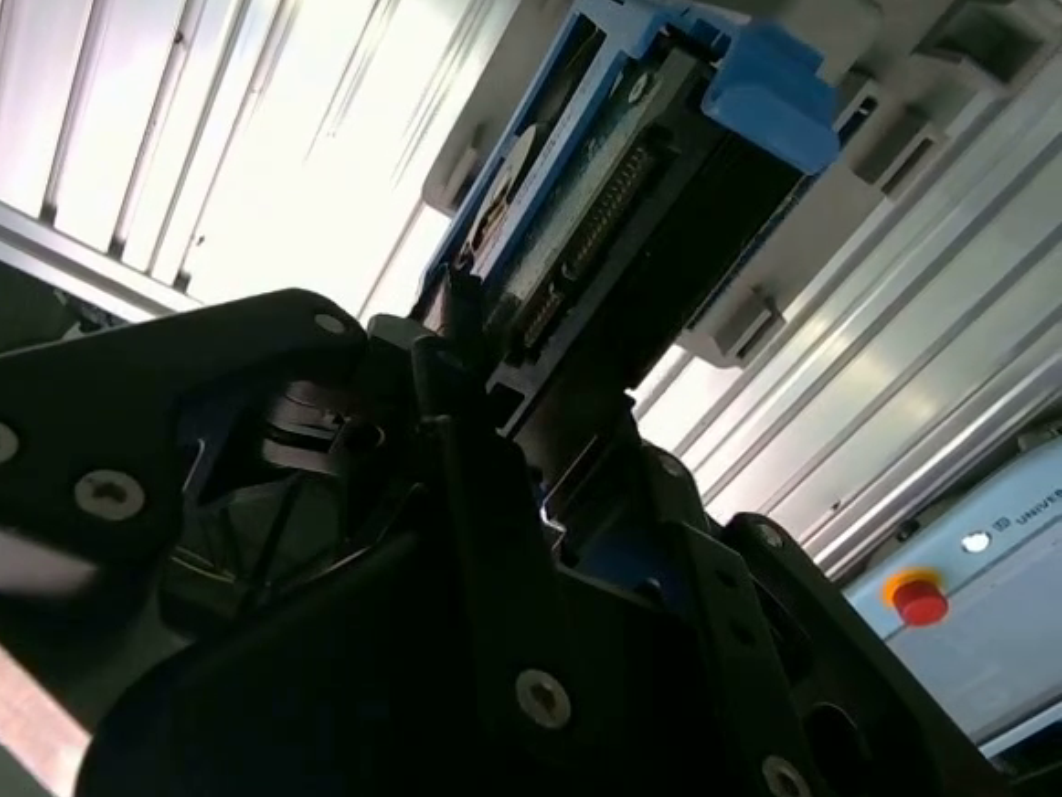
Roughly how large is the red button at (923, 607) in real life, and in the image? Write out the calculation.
Real span ≈ 2.8 cm
Opposite edges: (905, 584), (934, 622)
Apparent span = sqrt((934 - 905)^2 + (622 - 584)^2) = 48 px
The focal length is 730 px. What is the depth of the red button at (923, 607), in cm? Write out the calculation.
Depth = focal length * real span / apparent span = 730 * 2.8 / 48 = 42.6 cm
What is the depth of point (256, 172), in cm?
38.9
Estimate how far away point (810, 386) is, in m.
0.440
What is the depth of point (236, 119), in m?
0.376
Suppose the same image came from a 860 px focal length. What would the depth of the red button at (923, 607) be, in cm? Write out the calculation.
Depth = focal length * real span / apparent span = 860 * 2.8 / 48 = 50.2 cm
